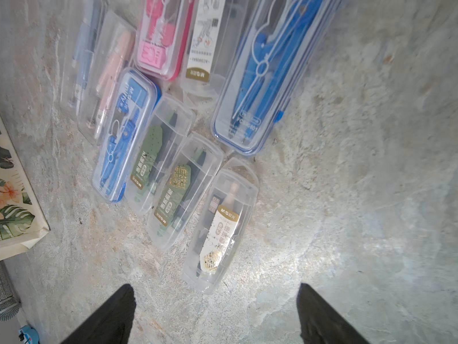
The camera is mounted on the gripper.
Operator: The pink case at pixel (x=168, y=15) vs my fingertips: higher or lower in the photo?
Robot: higher
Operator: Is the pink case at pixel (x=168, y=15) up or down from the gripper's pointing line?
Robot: up
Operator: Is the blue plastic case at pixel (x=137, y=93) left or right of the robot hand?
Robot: left
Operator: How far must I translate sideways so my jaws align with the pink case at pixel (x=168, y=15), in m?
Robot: left: 0.043 m
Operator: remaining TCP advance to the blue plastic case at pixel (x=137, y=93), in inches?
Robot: approximately 6.5 in
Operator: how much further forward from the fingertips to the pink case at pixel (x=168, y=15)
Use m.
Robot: approximately 0.157 m
